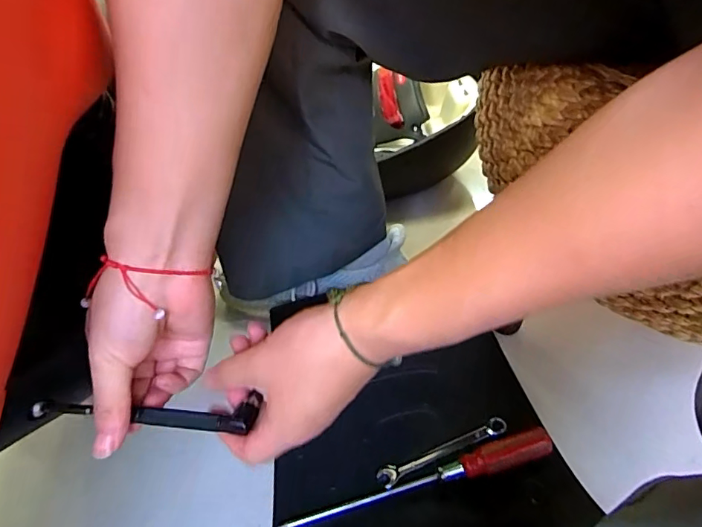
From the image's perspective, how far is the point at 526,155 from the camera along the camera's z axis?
1.238 feet

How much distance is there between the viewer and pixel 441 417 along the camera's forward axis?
498 mm

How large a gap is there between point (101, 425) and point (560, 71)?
405mm

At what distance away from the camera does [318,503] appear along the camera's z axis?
456 millimetres

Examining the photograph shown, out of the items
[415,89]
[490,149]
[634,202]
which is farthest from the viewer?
[415,89]

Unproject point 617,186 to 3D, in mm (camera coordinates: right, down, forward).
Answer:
(93, -27, 166)

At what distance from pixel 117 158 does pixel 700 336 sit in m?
0.41

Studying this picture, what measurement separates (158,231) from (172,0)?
11.8 centimetres

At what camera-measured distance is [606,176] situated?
0.17 meters

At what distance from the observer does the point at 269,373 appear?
0.27 meters

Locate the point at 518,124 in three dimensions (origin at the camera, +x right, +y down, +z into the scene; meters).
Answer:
(0.136, -0.112, 0.391)

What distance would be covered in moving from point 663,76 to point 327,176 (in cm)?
32.4

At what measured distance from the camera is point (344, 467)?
18.69 inches

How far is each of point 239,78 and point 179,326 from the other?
157 mm

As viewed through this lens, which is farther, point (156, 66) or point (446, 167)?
point (446, 167)

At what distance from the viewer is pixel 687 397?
43.5cm

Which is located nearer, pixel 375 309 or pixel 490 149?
pixel 375 309

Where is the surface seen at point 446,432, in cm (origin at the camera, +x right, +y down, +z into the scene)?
(9.6, 16.8, 48.6)

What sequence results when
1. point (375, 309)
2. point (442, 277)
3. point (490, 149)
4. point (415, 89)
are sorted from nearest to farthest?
1. point (442, 277)
2. point (375, 309)
3. point (490, 149)
4. point (415, 89)

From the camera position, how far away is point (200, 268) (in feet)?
1.02

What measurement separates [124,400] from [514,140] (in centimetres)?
33.8

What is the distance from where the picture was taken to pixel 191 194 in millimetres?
285

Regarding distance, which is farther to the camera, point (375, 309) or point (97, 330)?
point (97, 330)
